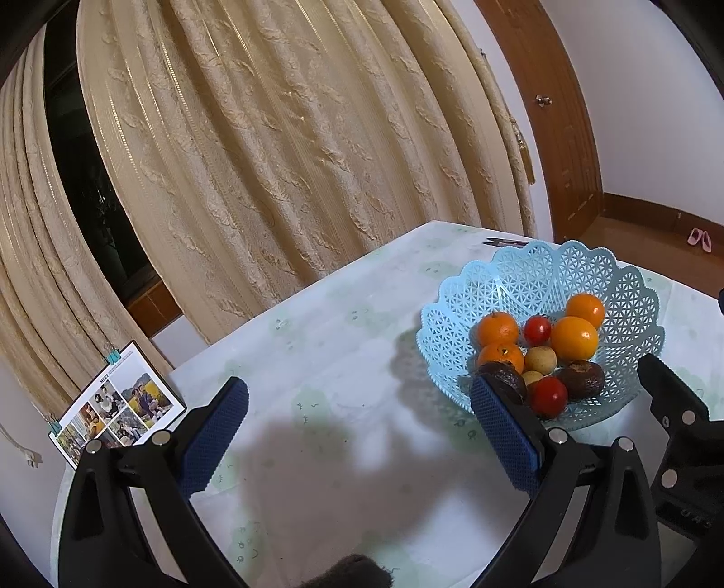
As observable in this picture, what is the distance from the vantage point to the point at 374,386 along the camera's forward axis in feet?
0.89

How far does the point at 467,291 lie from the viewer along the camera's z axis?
0.897 feet

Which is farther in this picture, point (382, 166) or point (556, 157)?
point (556, 157)

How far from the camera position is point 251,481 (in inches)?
8.51

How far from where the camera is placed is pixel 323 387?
300mm

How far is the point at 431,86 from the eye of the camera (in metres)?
0.69

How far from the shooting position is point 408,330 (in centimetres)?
32.3

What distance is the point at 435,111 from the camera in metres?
0.67

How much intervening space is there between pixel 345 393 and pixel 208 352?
309 millimetres

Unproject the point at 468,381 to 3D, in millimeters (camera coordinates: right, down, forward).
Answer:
(89, 67, 206)

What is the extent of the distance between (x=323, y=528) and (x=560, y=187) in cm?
180.9

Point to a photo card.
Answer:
(118, 407)

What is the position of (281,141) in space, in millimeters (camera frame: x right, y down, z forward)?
(-203, -409, 626)

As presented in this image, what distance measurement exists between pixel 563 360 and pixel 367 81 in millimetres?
782

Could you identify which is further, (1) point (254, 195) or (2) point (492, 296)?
(1) point (254, 195)

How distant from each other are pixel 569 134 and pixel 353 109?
1.54m

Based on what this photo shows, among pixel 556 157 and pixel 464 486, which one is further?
pixel 556 157

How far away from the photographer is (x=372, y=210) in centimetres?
79.5
